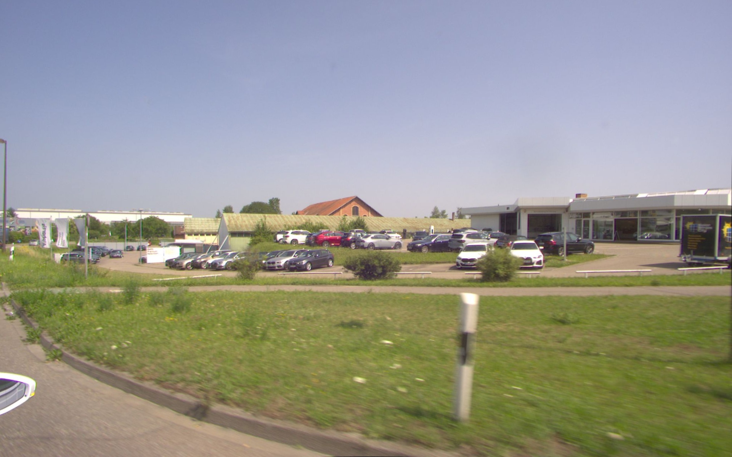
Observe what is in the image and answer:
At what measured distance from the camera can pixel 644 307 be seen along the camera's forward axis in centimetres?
910

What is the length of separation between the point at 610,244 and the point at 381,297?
35.9 meters

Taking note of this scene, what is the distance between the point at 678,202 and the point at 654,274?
26.3 meters

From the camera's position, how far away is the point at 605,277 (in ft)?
49.8

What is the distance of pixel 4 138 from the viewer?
27041 mm

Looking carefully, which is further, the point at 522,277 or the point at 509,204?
the point at 509,204

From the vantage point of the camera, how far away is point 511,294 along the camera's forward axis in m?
11.4

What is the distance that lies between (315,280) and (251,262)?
2910mm

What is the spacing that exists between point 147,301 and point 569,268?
66.0 ft

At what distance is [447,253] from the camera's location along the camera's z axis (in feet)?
91.6

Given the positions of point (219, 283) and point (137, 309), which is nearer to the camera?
point (137, 309)

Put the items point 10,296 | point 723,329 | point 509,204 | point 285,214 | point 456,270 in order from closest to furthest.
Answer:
point 723,329 < point 10,296 < point 456,270 < point 509,204 < point 285,214

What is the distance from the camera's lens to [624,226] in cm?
5607

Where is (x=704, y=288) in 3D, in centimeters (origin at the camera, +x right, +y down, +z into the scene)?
(1089, 165, 1207)

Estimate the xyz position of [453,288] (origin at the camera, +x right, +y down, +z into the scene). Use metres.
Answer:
(3.13, 1.86, 13.51)

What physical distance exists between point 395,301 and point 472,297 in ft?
7.92

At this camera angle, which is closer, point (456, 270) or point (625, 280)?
point (625, 280)

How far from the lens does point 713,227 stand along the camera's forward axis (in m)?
18.4

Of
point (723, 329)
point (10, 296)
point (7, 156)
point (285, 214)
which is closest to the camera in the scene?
point (723, 329)

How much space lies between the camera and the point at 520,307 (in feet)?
30.9

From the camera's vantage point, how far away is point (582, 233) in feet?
148

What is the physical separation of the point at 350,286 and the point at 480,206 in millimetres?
56260

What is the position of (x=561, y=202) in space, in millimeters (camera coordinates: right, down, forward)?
(23840, -3895, 45761)
